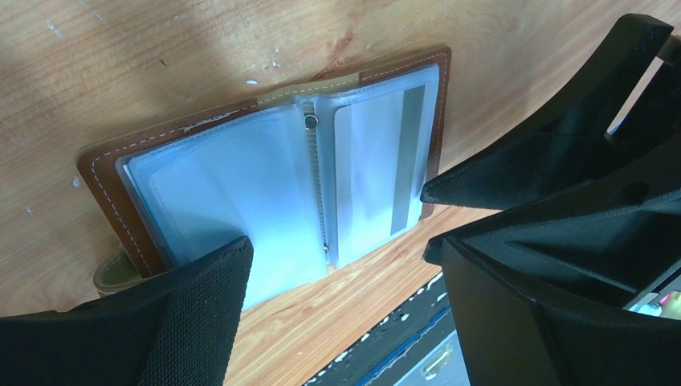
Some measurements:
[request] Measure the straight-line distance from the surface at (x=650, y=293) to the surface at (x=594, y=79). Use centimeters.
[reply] 9.2cm.
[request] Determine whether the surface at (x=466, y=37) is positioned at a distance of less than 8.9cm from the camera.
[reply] Nope.
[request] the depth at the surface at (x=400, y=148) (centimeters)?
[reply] 16.7cm.
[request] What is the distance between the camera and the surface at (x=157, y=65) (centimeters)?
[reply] 10.5cm.
